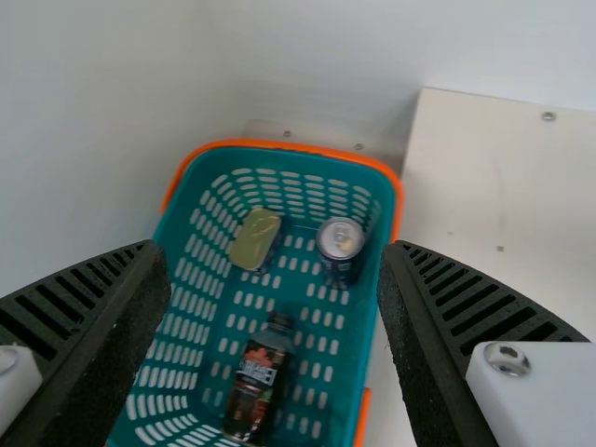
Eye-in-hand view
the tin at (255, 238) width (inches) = 2.4
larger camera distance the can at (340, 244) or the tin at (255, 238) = tin
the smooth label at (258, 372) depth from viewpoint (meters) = 0.459
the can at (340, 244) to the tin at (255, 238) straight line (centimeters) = 17.3
